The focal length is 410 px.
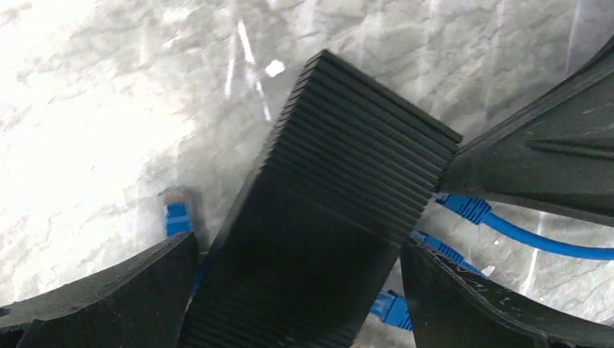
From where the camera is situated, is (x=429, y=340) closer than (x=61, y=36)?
Yes

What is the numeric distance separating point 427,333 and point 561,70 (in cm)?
15.2

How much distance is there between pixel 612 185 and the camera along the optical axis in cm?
14.1

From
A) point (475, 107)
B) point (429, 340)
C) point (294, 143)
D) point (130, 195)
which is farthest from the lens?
point (475, 107)

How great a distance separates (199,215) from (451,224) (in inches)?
4.62

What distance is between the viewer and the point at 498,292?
0.296ft

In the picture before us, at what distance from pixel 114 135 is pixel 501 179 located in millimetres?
153

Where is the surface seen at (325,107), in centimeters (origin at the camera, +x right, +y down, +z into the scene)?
(0.7, -2.4, 14.7)

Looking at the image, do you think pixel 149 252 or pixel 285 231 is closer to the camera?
pixel 149 252

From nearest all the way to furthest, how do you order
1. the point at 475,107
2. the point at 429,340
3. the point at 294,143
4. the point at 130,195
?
the point at 429,340
the point at 294,143
the point at 130,195
the point at 475,107

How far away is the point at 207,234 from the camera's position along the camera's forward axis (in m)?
0.174

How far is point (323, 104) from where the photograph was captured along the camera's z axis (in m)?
0.146

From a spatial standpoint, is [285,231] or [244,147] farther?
[244,147]

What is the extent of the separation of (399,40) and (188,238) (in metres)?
0.120

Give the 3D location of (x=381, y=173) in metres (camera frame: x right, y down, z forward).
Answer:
(0.028, 0.000, 0.153)

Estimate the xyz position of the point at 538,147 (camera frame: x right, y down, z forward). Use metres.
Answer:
(0.085, -0.010, 0.148)

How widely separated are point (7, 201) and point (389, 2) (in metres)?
0.175

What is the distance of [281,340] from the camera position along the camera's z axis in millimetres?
151

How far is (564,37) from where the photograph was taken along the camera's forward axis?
0.630ft

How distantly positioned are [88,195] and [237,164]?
0.060m

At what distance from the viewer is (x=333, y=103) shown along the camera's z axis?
0.483 ft

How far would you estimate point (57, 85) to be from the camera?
15.7 cm

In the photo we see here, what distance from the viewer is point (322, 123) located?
147 mm
